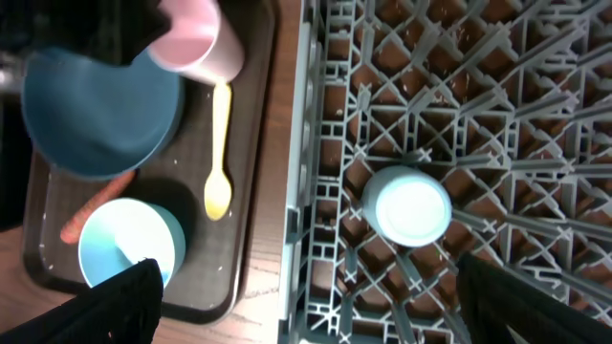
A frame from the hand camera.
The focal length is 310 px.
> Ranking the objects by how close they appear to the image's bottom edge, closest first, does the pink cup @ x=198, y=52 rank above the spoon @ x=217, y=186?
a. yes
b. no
b
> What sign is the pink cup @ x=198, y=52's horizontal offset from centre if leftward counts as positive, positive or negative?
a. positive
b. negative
a
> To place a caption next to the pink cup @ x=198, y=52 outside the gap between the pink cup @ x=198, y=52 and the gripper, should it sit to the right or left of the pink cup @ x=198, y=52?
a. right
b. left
b
